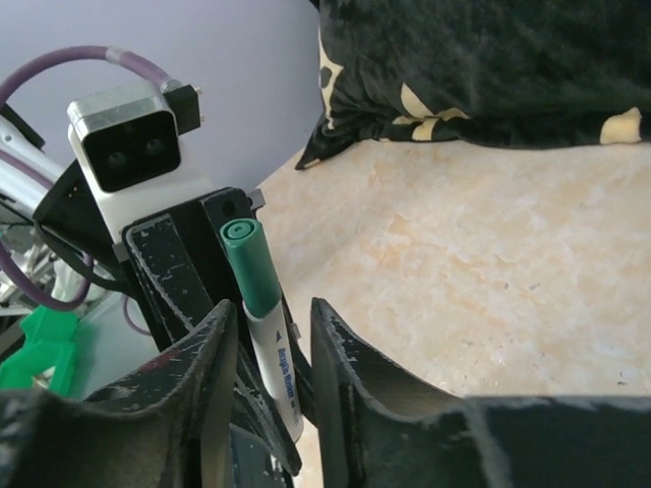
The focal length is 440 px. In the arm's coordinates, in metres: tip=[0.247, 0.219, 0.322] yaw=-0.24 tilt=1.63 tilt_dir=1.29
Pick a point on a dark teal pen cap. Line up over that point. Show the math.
Dark teal pen cap: at (242, 233)
Going straight down, the gripper lands at: (277, 310)
Error right in the picture ≈ 0.014 m, after correcting for the viewing angle (in raw pixels, the point is left of the landing spot)
Error up in the picture ≈ -0.001 m
Picture right, in the arm's axes = (cos(yaw), sin(yaw)) = (cos(-0.24), sin(-0.24)) = (0.971, -0.238)
Picture up, in the arm's axes = (-sin(yaw), cos(yaw)) = (0.238, 0.971)
Move = error right × picture right + error up × picture up = 0.014 × (0.971, -0.238) + (-0.001) × (0.238, 0.971) = (0.013, -0.004) m
Goal = tip + move = (0.247, 0.219) + (0.013, -0.004) = (0.260, 0.215) m
Length of the move = √(0.013² + (-0.004)²) = 0.014 m
Already lined up (within 0.02 m)? 0.014 < 0.02, so yes
